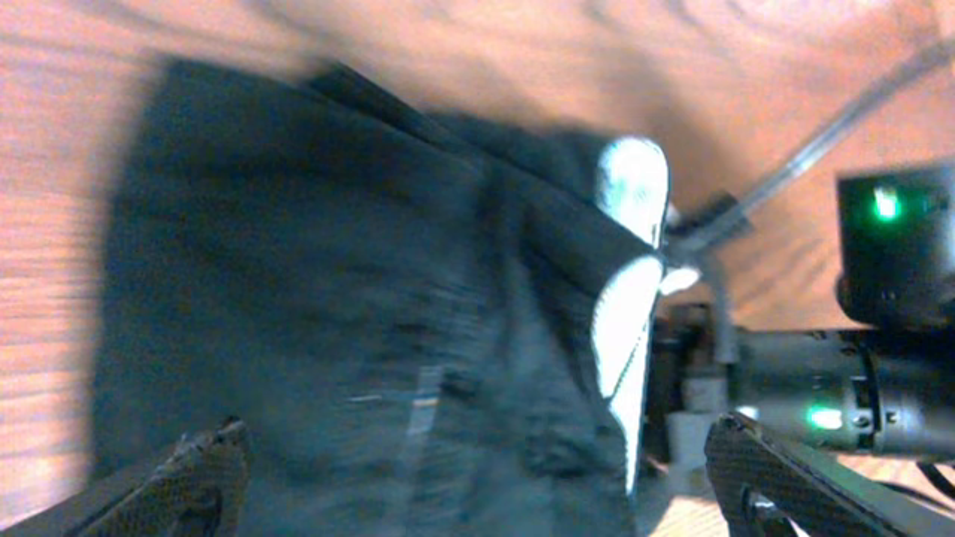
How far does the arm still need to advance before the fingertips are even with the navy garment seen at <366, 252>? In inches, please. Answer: 7.1
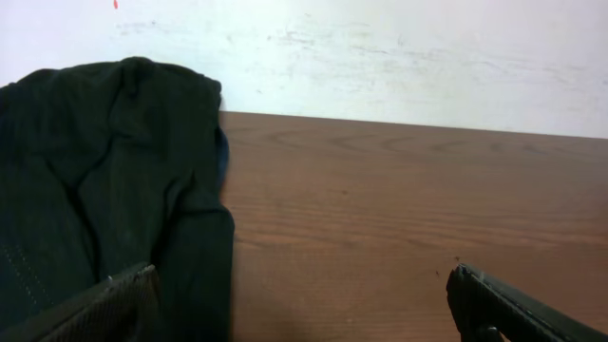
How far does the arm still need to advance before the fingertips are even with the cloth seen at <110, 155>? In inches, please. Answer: 8.3
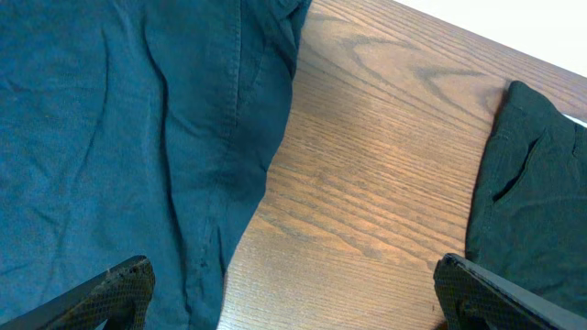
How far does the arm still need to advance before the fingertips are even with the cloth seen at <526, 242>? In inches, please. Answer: 8.8
